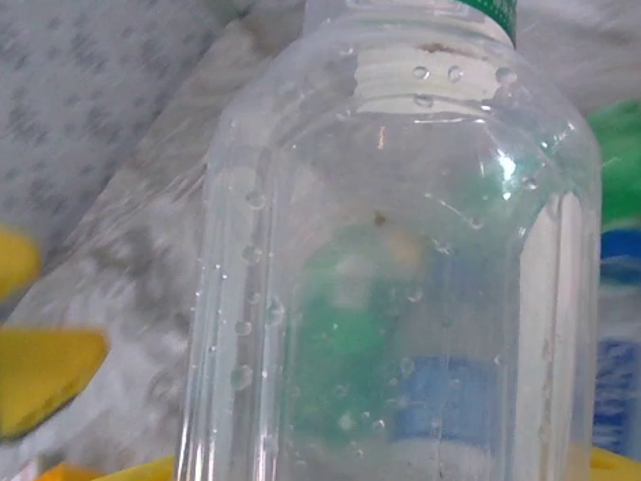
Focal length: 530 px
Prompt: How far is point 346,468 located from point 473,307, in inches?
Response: 1 in

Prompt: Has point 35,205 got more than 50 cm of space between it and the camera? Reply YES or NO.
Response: YES

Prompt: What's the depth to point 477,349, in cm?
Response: 7 cm

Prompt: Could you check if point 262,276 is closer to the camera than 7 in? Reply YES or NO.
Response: YES

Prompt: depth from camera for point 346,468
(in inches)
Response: 3 in

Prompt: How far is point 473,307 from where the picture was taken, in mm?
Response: 70 mm

